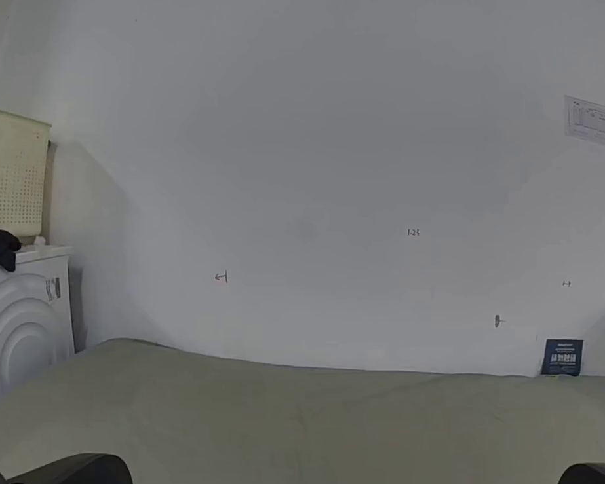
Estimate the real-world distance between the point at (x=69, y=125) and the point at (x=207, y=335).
3.5 feet

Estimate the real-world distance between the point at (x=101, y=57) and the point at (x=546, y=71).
5.8 feet

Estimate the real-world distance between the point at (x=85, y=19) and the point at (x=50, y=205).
2.8 feet

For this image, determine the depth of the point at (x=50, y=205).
4.5 feet

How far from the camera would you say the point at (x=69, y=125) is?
4.5 feet

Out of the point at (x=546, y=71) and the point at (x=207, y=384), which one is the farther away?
the point at (x=546, y=71)

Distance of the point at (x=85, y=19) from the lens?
4.4 feet

